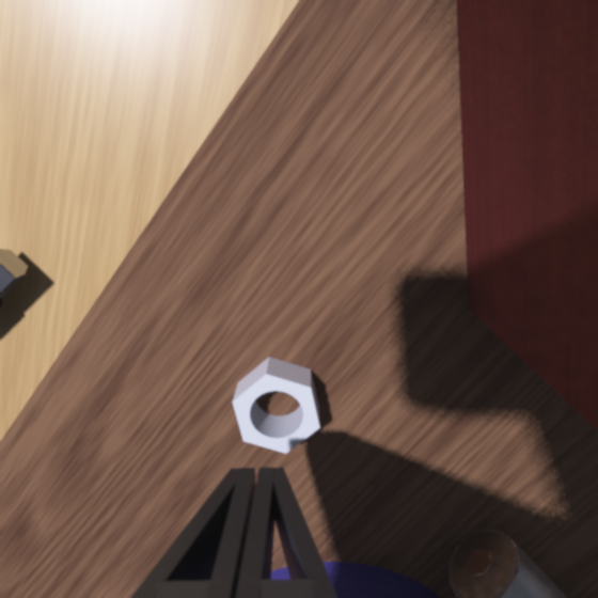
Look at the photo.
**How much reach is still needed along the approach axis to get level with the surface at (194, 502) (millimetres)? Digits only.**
38

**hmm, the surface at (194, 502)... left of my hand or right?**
left

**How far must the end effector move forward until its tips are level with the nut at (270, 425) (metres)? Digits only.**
0.03

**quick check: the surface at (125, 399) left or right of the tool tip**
left

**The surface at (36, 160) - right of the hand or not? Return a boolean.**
false

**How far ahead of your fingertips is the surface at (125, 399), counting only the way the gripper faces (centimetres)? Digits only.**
4

